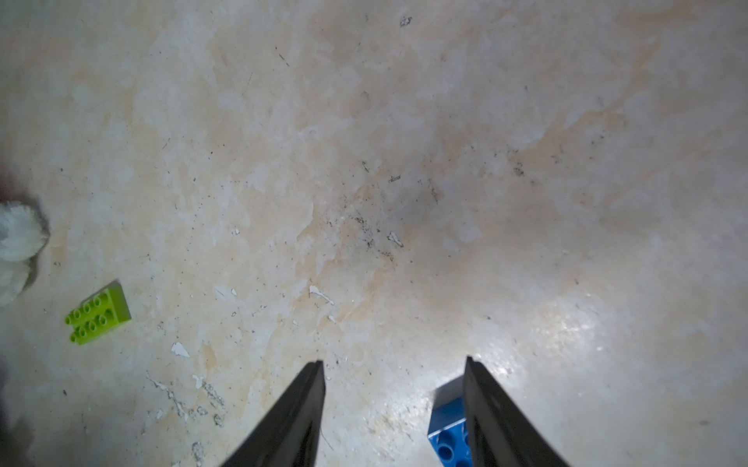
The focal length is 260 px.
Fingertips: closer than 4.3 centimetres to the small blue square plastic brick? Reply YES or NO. NO
